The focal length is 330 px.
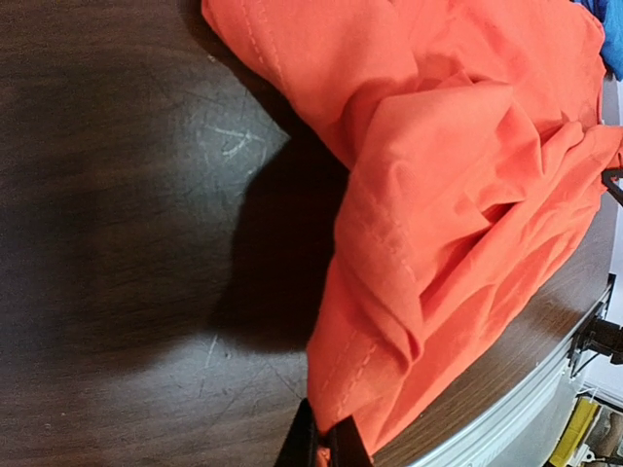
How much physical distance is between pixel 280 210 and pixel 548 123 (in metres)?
0.225

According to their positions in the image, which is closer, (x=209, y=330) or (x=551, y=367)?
(x=209, y=330)

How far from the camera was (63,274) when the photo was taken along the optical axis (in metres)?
0.091

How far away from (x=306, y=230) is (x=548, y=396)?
21.10 inches

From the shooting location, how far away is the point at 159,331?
0.113m

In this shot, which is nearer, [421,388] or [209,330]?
[209,330]

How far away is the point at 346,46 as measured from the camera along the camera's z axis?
9.7 cm

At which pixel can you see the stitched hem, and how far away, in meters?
(365,341), 0.081 meters

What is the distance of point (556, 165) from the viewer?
0.191m

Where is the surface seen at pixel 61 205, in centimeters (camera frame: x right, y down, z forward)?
(-8.8, -1.3, 8.8)

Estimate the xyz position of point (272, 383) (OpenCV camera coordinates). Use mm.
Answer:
(-22, 66, 143)

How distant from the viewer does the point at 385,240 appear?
0.278 ft

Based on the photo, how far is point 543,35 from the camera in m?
0.181

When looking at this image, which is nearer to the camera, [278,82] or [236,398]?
[278,82]

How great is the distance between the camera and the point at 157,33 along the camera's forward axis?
0.092 metres

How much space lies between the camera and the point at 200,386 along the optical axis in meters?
0.125

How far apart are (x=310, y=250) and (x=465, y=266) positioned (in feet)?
0.291

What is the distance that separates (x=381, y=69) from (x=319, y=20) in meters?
0.027
